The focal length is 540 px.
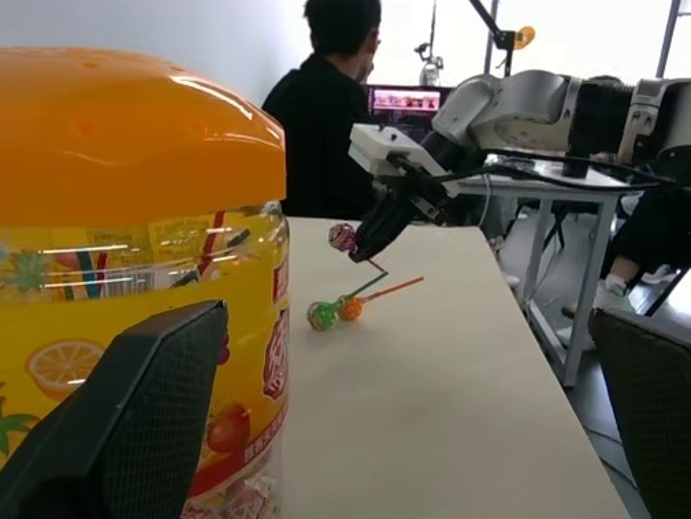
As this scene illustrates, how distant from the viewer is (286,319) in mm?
205

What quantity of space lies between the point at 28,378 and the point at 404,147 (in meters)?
0.34

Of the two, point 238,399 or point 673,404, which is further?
point 238,399

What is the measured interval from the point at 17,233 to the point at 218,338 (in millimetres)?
74

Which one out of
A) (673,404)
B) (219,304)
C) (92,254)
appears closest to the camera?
(673,404)

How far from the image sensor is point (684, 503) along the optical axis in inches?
2.72

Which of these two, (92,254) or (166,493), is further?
(92,254)

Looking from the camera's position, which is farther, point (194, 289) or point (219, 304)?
point (194, 289)

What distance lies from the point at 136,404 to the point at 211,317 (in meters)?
0.03

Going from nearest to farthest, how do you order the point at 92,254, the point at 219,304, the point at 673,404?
the point at 673,404 < the point at 219,304 < the point at 92,254

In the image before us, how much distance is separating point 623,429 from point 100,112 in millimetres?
139

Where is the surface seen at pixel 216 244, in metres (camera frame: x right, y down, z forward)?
(-0.038, -0.004, 0.159)

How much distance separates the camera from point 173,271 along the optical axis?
0.15 m

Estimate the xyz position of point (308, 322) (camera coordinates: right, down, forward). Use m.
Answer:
(-0.035, 0.058, 0.500)

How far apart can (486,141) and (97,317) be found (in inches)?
14.95

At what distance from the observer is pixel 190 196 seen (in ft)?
0.49

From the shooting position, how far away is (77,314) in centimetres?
14.3

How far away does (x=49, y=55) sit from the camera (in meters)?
0.16

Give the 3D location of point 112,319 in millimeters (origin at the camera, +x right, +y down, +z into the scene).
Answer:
(-62, 16, 145)

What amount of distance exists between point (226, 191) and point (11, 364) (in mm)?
74

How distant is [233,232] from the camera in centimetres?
16.5

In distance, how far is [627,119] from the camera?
0.39m

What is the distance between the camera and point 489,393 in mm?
403
